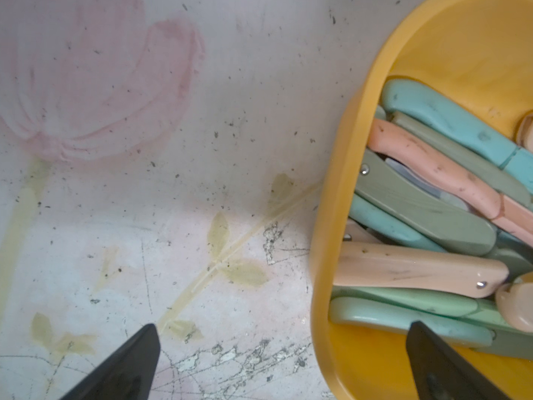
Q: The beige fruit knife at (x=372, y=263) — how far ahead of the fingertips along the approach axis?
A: 34 mm.
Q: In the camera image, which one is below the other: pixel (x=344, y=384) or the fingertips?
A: Pixel (x=344, y=384).
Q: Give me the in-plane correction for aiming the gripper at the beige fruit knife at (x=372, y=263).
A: Right: 43 mm, up: 5 mm.
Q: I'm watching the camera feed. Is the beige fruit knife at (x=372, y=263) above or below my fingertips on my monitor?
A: Above.
